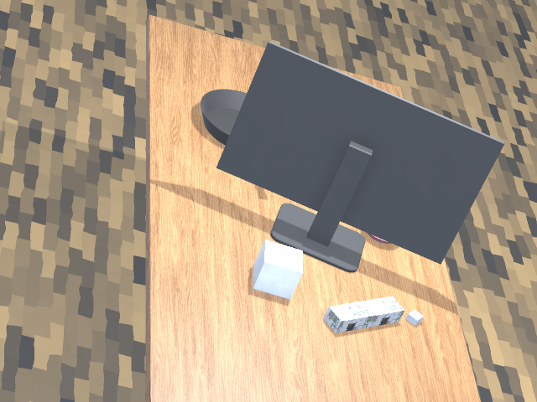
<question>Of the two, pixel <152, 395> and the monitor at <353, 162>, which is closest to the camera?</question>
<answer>pixel <152, 395></answer>
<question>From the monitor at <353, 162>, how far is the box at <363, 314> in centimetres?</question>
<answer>35</answer>
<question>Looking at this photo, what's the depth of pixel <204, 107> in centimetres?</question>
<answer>397</answer>
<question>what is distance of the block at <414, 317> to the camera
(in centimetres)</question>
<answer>356</answer>
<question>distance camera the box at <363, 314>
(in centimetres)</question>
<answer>347</answer>
